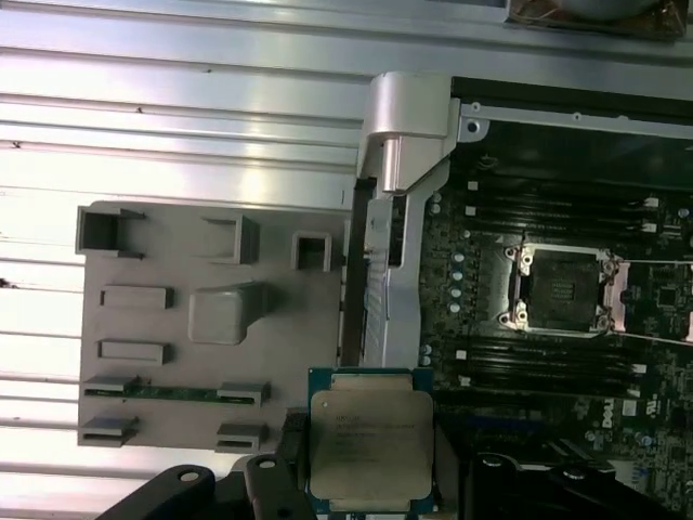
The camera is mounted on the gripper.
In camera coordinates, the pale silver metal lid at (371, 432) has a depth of 5.8 in.
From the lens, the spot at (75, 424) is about 14.6 in away.
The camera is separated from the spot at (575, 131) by 8.5 in.
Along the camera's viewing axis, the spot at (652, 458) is 14.3 in out.
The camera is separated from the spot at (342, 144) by 14.7 in.
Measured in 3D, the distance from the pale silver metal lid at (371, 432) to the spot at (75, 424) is 13.4 in.
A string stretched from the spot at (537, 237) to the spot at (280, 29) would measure 11.2 in.
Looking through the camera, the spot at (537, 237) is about 14.1 in away.
